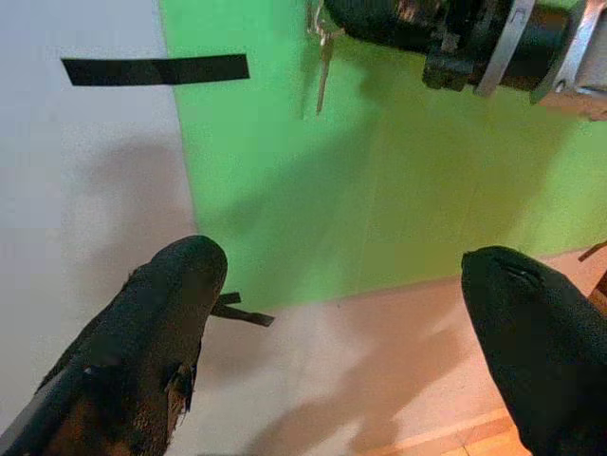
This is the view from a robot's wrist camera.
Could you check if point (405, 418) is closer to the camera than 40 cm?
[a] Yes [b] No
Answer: b
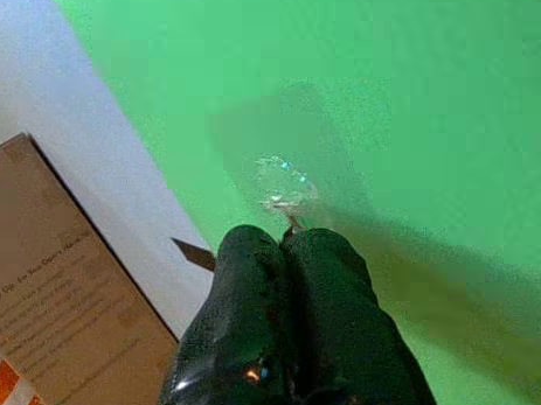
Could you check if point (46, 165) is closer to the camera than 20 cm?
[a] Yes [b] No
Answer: b
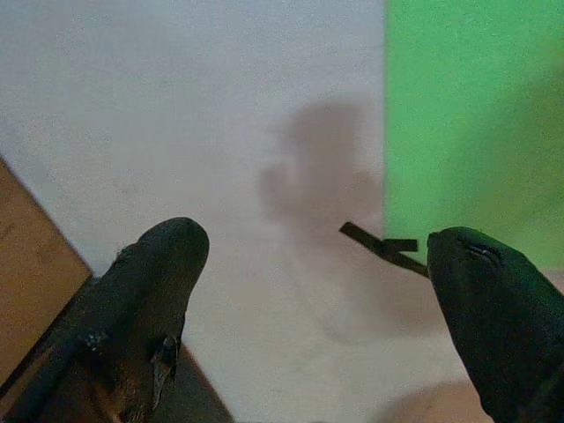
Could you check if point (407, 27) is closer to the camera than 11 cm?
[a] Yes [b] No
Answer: b
